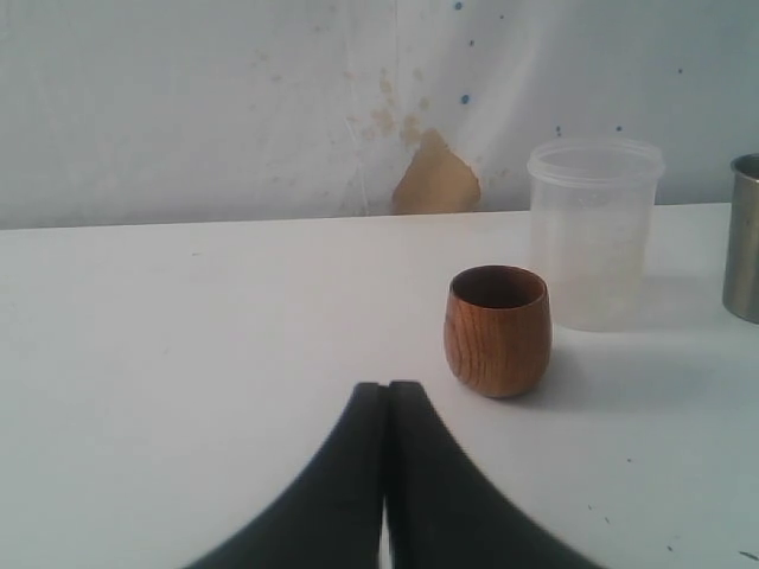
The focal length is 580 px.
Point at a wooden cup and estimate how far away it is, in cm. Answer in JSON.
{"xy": [498, 330], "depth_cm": 38.2}
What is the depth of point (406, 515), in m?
0.077
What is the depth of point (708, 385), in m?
0.413
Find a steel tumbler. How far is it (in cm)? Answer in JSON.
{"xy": [744, 237], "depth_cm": 46.7}
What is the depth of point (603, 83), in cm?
68.6
